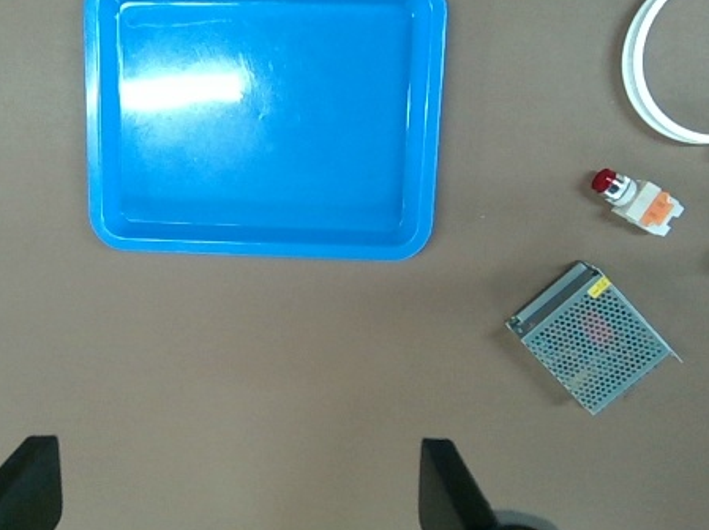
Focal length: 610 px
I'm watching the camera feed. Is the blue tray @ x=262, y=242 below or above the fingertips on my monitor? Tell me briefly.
In the 2D image, the blue tray @ x=262, y=242 is above the fingertips.
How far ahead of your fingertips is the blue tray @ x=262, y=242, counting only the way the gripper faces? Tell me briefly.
Approx. 0.44 m.
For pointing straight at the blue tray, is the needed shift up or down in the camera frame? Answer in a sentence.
It's up.
